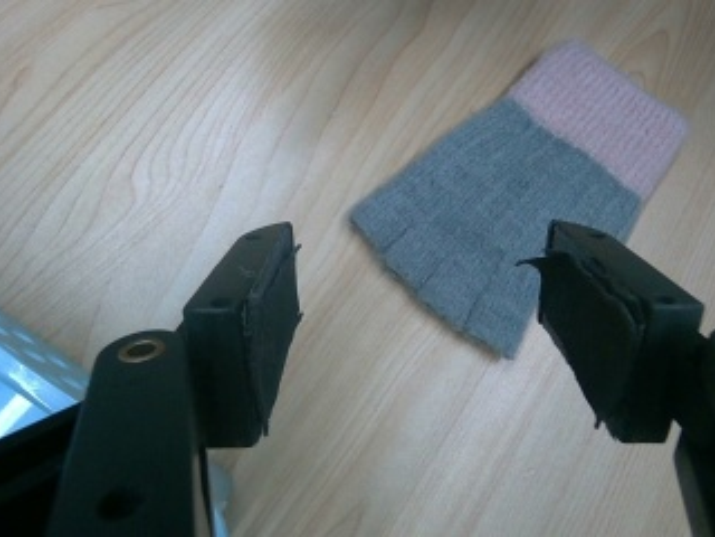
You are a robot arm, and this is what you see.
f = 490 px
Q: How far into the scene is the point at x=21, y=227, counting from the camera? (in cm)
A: roughly 20.7 cm
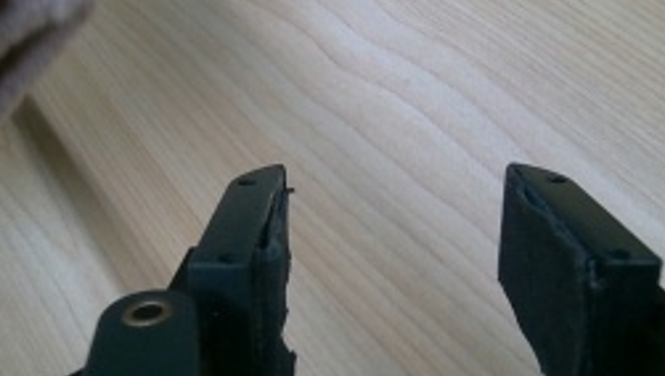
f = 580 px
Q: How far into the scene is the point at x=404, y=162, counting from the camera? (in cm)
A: roughly 18.4 cm
